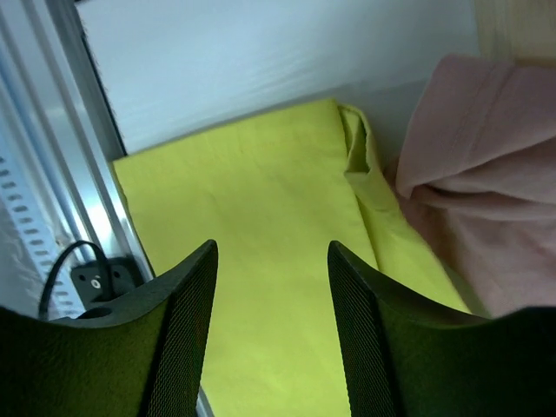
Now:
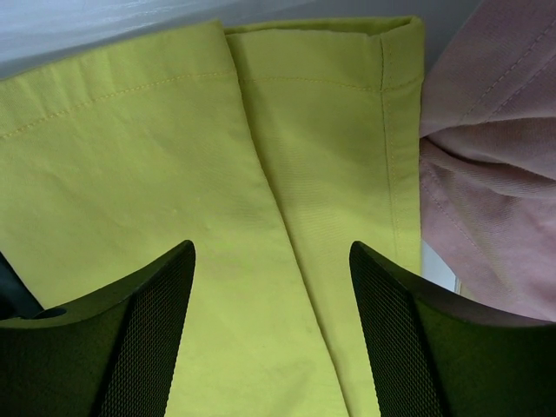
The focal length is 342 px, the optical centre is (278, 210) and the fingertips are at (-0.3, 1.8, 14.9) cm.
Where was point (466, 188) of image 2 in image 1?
[461, 219]
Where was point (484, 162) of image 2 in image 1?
[472, 193]
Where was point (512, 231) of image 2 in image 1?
[513, 255]
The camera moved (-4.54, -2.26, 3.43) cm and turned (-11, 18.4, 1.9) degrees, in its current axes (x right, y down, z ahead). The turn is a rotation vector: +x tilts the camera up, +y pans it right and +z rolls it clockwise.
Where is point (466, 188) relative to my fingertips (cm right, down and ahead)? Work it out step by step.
Match in image 1: (461, 219)
Lens distortion: small
With the camera's turn undone = (461, 219) rotated by (11, -18.4, -1.9) degrees = (337, 151)
Parallax in x = 337 - 466 = -129 px
Pixels from centre = 337 - 278 = 59 px
Depth = (focal length · move right - pixels from centre · move ahead) / parallax = (342 · (-4.54) - 59 · 3.43) / (-129) = (-1552.68 - 202.37) / (-129) = -1755.05 / (-129) = 13.6 cm
Right of the camera = (x - centre x) · depth / focal length = (466 - 278) · 13.6 / 342 = 7.5 cm
Down from the camera = (y - centre y) · depth / focal length = (188 - 210) · 13.6 / 342 = -0.9 cm
Offset = (right, down, depth) - fingertips = (7.5, -0.9, 13.6) - (-0.3, 1.8, 14.9) = (7.8, -2.7, -1.3) cm
Is that point where the fingertips would close? no
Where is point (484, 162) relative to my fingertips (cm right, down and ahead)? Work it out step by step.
Match in image 1: (472, 193)
Lens distortion: small
With the camera's turn undone = (472, 193) rotated by (11, -18.4, -1.9) degrees = (347, 127)
Parallax in x = 347 - 484 = -137 px
Pixels from centre = 347 - 278 = 69 px
Depth = (focal length · move right - pixels from centre · move ahead) / parallax = (342 · (-4.54) - 69 · 3.43) / (-137) = (-1552.68 - 236.67) / (-137) = -1789.35 / (-137) = 13.1 cm
Right of the camera = (x - centre x) · depth / focal length = (484 - 278) · 13.1 / 342 = 7.9 cm
Down from the camera = (y - centre y) · depth / focal length = (162 - 210) · 13.1 / 342 = -1.8 cm
Offset = (right, down, depth) - fingertips = (7.9, -1.8, 13.1) - (-0.3, 1.8, 14.9) = (8.2, -3.6, -1.8) cm
Is that point where the fingertips would close? no
